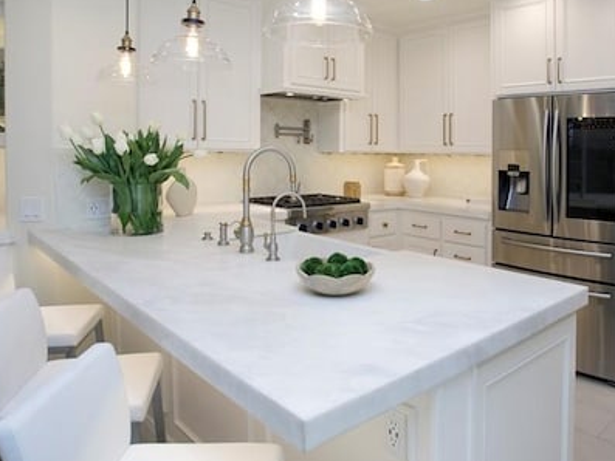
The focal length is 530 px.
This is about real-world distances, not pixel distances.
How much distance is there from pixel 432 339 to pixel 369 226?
3046 mm

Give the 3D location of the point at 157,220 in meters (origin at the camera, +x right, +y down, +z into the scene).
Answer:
(-0.72, -0.05, 2.66)

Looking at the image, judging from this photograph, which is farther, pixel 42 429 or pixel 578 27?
pixel 578 27

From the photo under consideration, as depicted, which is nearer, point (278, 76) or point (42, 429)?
point (42, 429)

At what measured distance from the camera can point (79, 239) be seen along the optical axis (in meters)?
2.52

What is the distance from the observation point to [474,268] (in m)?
1.84

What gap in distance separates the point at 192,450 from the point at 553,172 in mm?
2721

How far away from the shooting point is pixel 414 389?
98cm

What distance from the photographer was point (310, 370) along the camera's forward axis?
1.00 metres

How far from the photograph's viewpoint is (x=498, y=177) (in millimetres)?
3477

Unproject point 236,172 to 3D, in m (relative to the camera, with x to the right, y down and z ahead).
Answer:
(-0.54, -0.45, 4.13)

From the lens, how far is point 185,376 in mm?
2294

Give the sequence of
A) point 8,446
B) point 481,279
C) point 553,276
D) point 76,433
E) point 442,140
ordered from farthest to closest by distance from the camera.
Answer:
point 442,140
point 553,276
point 481,279
point 76,433
point 8,446

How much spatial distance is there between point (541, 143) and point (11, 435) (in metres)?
3.12

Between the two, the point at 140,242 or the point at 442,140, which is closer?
the point at 140,242

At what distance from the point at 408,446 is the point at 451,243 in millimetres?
2923

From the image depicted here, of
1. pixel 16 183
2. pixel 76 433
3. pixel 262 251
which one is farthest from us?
pixel 16 183

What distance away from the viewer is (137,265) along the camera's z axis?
1946 millimetres

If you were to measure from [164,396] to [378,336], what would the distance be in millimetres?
1558

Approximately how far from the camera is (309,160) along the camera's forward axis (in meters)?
4.59

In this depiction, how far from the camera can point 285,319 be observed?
51.8 inches

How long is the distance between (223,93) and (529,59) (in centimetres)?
201

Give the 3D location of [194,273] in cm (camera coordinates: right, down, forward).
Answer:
(-37, 14, 182)
